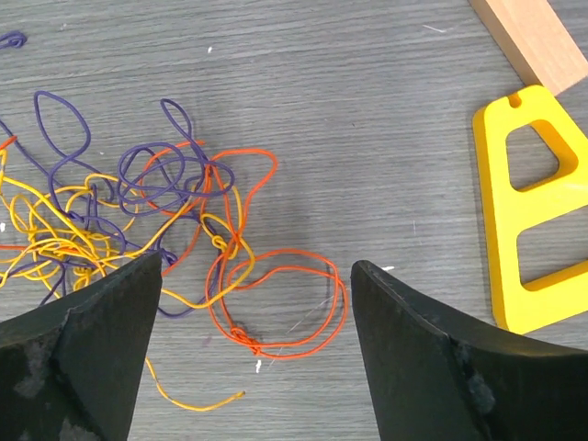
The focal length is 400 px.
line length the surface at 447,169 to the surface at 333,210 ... 7.0 centimeters
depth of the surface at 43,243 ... 23.0 centimeters
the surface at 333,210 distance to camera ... 23.9 centimeters
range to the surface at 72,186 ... 23.6 centimeters
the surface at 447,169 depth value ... 23.8 centimeters
